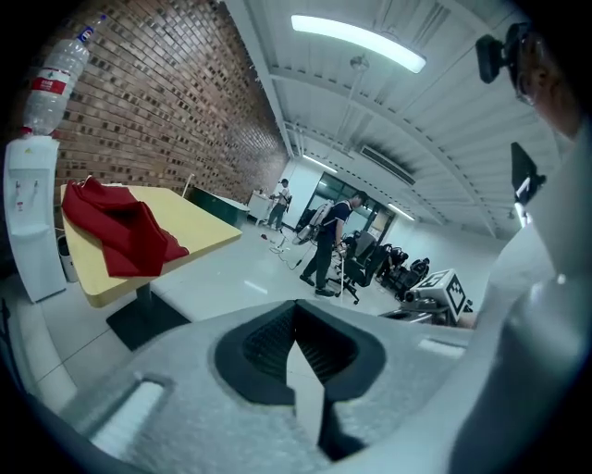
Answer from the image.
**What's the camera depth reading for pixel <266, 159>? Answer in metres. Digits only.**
3.29

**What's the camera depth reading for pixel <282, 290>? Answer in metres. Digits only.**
1.64

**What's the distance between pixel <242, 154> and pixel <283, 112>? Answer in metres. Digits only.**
1.64

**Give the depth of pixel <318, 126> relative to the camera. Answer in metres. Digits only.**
2.85

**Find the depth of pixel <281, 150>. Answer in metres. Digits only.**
3.82

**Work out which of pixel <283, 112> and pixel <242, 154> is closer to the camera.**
pixel <242, 154>

